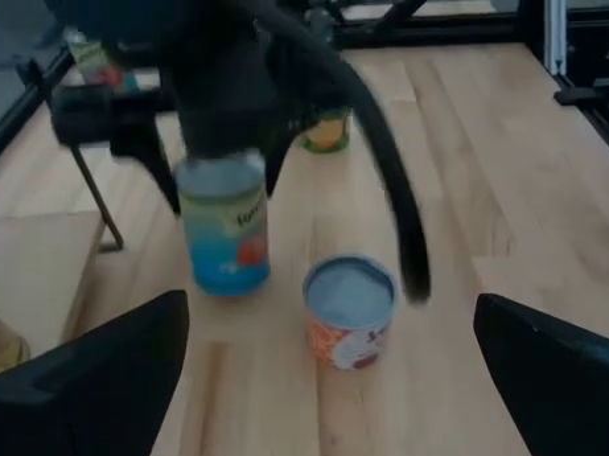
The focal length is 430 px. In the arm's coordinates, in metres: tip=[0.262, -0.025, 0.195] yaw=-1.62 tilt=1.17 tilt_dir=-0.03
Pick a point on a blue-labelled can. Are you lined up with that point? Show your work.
Blue-labelled can: pixel (223, 218)
Spot straight below the gripper: below the picture
Gap right in the picture ≈ -0.069 m
Gap up in the picture ≈ 0.159 m
Picture right, in the arm's axes = (cos(yaw), sin(yaw)) = (cos(-1.62), sin(-1.62)) = (-0.049, -0.999)
Picture up, in the arm's axes = (-sin(yaw), cos(yaw)) = (0.999, -0.049)
Move = gap right × picture right + gap up × picture up = -0.069 × (-0.049, -0.999) + 0.159 × (0.999, -0.049) = (0.162, 0.061) m
Goal = tip + move = (0.262, -0.025) + (0.162, 0.061) = (0.424, 0.036) m
Length of the move = √(0.162² + 0.061²) = 0.173 m
Lined up (within 0.02 m)? 0.173 ≥ 0.02, so no
